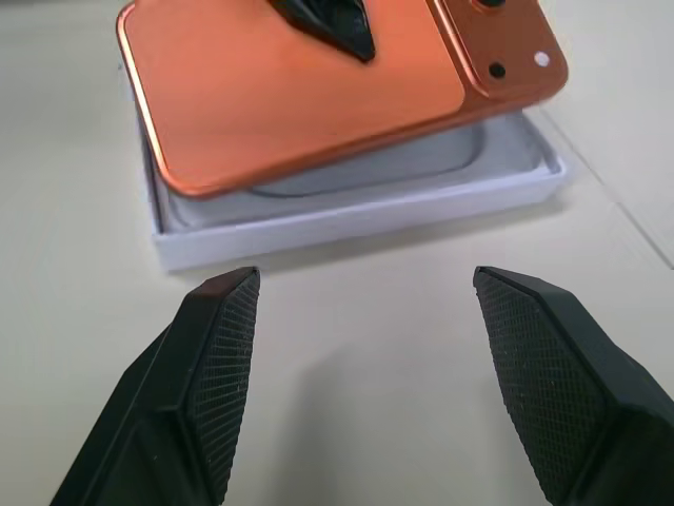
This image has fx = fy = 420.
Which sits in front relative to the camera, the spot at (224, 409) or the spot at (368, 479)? spot at (224, 409)
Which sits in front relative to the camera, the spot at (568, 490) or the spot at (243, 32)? spot at (568, 490)
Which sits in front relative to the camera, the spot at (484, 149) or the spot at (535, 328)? spot at (535, 328)
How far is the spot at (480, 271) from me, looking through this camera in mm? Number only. 104
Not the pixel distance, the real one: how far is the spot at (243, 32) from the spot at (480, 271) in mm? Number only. 119
